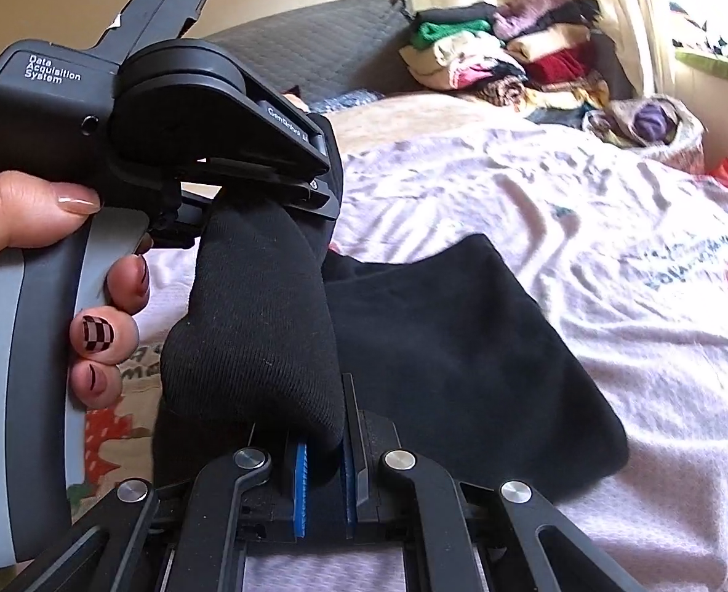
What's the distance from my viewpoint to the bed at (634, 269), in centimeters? 26.7
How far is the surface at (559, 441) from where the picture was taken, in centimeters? 15.0
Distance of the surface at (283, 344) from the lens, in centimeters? 9.1
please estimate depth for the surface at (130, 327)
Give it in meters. 0.094
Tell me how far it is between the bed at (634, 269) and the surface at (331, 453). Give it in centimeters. 30.7
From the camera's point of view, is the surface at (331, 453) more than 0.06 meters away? yes
